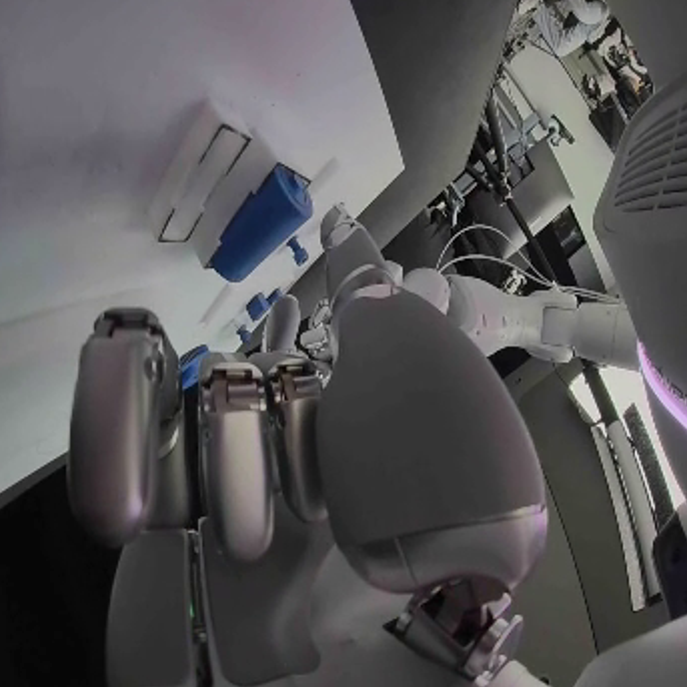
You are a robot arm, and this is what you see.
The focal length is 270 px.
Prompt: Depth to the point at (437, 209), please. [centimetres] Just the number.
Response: 140.4

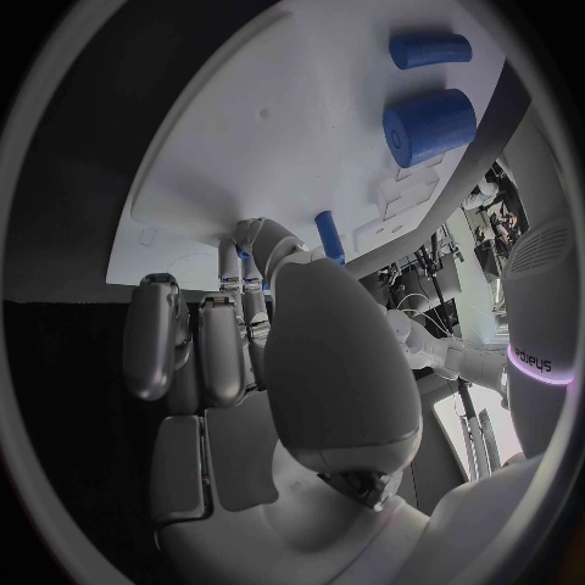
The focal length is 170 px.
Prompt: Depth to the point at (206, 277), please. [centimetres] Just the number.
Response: 18.4

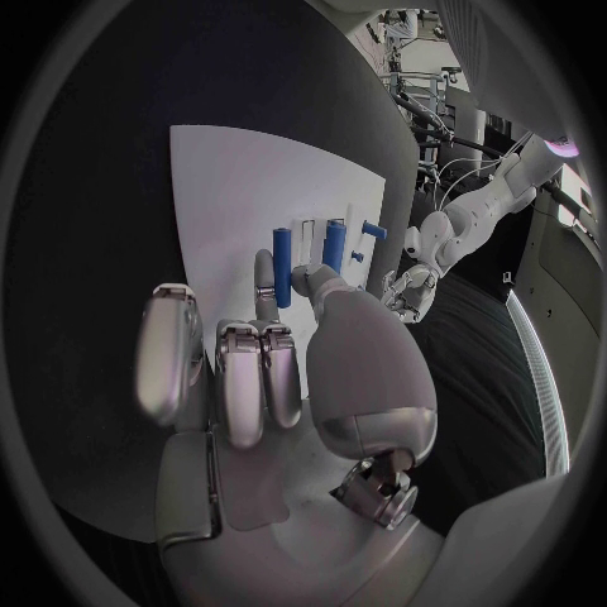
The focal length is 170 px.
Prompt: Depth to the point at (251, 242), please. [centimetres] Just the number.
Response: 14.5

